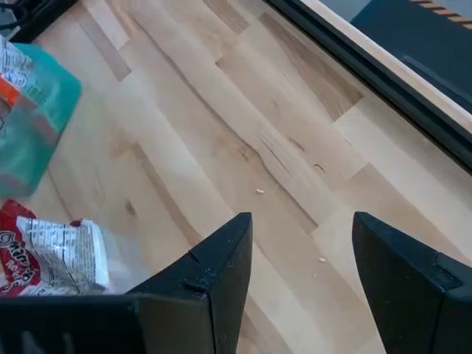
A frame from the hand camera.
Operator: Calculate the gripper-frame translation, excluding approach, that aligns the gripper with the red packet at x=46, y=257.
A: right by 19.7 cm and down by 9.3 cm
B: right by 19.7 cm and up by 9.3 cm
C: left by 19.7 cm and down by 9.3 cm
D: left by 19.7 cm and up by 9.3 cm
Robot: C
Operator: In the approach direction, what's the distance between the fingertips and the red packet at x=46, y=257?
A: 21.3 cm
B: 11.7 cm
C: 6.4 cm
D: 3.5 cm
Robot: B
